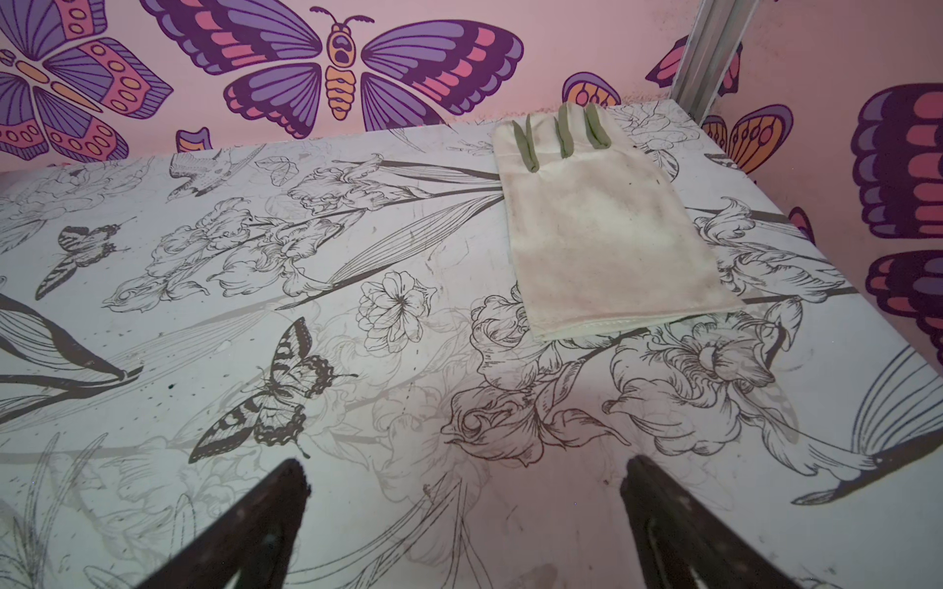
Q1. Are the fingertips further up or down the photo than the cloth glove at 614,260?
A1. The fingertips are further down in the photo.

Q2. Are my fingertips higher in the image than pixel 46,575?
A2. Yes.

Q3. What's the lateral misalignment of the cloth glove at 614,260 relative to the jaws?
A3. About 10.2 cm right, I think.

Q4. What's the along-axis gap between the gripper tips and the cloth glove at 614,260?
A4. About 15.3 cm.

